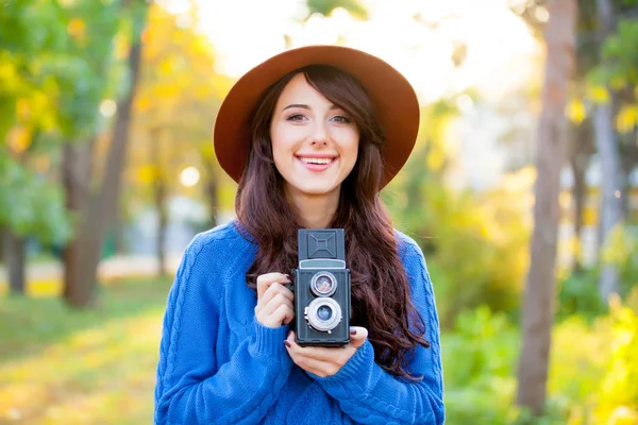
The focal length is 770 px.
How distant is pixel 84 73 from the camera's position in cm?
1062

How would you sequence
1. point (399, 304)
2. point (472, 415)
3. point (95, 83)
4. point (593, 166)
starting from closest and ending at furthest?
point (399, 304) < point (472, 415) < point (95, 83) < point (593, 166)

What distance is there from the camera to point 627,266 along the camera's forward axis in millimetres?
7605

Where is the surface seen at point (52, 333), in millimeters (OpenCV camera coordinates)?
(-4427, 2006, 12727)

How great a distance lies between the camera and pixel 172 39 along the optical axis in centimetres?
2041

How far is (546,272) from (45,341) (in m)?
8.78

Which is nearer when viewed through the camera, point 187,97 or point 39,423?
point 39,423

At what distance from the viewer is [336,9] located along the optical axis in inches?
240

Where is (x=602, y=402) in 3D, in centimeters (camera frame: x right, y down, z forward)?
(183, 123, 495)

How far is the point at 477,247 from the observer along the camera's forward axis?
12.2 meters

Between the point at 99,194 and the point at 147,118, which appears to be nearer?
the point at 99,194

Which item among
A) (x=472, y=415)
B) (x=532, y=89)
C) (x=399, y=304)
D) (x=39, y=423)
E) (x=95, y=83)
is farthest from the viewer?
(x=532, y=89)

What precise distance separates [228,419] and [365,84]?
40.2 inches

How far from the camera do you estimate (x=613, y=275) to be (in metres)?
12.3

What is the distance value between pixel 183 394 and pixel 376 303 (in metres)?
0.57

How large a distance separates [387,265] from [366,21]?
4.44 m

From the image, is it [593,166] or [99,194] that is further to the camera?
[593,166]

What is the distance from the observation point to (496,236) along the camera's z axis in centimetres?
1220

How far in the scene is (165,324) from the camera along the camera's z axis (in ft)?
6.95

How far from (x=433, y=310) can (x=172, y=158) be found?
2304cm

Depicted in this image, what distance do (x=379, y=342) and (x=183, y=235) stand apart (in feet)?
188

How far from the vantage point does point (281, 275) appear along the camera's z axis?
1953 mm

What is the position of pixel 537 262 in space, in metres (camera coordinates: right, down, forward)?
(1.70, 0.39, 5.95)
